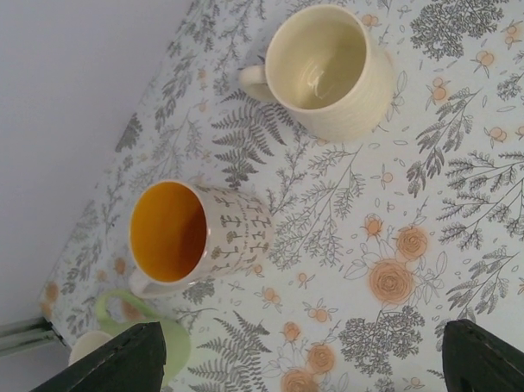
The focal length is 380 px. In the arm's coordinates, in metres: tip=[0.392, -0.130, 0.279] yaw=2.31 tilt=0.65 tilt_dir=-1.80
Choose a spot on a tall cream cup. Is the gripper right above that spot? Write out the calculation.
Tall cream cup: pixel (328, 69)
Where the gripper would land: (417, 266)
Gap right in the image ≈ -0.077 m
Gap up in the image ≈ 0.195 m
Image right, in the arm's axes = (cos(yaw), sin(yaw)) = (cos(2.31), sin(2.31)) = (-0.674, 0.739)
Image up, in the arm's axes = (-sin(yaw), cos(yaw)) = (-0.739, -0.674)
Move = gap right × image right + gap up × image up = -0.077 × (-0.674, 0.739) + 0.195 × (-0.739, -0.674) = (-0.092, -0.188) m
New position = tip + move = (0.392, -0.130) + (-0.092, -0.188) = (0.300, -0.318) m
Distance to move = √((-0.092)² + (-0.188)²) = 0.209 m
Lined up (within 0.02 m)? 0.209 ≥ 0.02, so no
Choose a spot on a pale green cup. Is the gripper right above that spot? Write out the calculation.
Pale green cup: pixel (175, 346)
Where the gripper would land: (417, 266)
Gap right in the image ≈ -0.256 m
Gap up in the image ≈ -0.093 m
Image right, in the arm's axes = (cos(yaw), sin(yaw)) = (cos(2.31), sin(2.31)) = (-0.674, 0.739)
Image up, in the arm's axes = (-sin(yaw), cos(yaw)) = (-0.739, -0.674)
Move = gap right × image right + gap up × image up = -0.256 × (-0.674, 0.739) + (-0.093) × (-0.739, -0.674) = (0.241, -0.127) m
New position = tip + move = (0.392, -0.130) + (0.241, -0.127) = (0.633, -0.257) m
Distance to move = √(0.241² + (-0.127)²) = 0.272 m
Lined up (within 0.02 m)? 0.272 ≥ 0.02, so no
